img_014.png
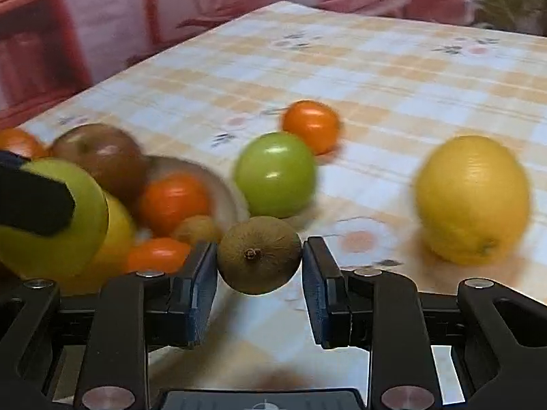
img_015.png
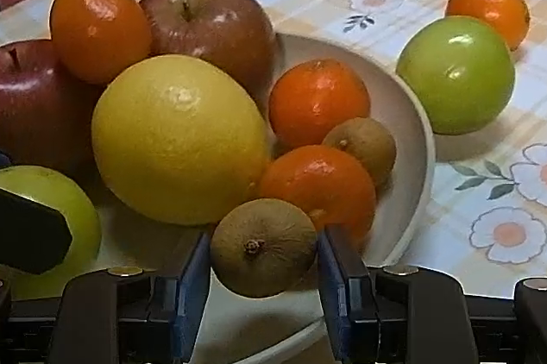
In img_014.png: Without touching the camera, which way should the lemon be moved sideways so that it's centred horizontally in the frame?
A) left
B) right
A
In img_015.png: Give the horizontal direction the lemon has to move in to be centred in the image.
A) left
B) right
B
